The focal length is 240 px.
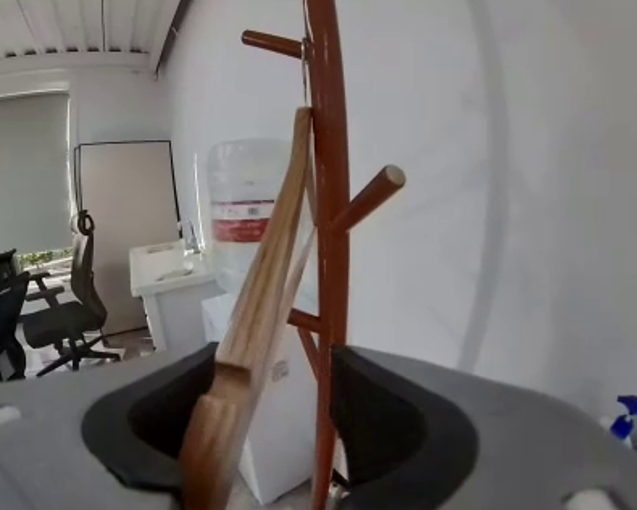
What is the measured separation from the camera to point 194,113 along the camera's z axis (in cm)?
133.3

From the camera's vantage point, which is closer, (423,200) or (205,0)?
(423,200)

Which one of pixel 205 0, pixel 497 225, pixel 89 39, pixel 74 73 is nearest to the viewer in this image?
pixel 497 225

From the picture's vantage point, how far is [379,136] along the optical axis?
465 mm

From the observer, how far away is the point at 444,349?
461mm

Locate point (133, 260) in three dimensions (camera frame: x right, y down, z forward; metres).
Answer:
(-1.222, 0.070, 1.340)

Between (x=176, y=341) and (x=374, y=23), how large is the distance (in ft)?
4.83

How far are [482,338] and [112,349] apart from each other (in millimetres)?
2321

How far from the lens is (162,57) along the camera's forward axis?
6.078 ft

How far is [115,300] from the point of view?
1769 mm

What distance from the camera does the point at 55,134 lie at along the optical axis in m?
1.48

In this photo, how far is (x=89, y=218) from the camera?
49.13 inches

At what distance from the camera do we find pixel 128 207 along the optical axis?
180.4cm

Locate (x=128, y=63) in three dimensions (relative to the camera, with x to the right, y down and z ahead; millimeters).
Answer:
(-2120, -2170, 1729)

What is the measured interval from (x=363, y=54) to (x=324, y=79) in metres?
0.38

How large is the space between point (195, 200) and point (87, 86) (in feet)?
7.07

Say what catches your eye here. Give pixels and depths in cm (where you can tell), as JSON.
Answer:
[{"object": "rack", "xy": [321, 212], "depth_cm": 22.1}, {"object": "hanger", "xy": [260, 309]}]

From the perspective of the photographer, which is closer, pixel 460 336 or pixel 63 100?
pixel 460 336
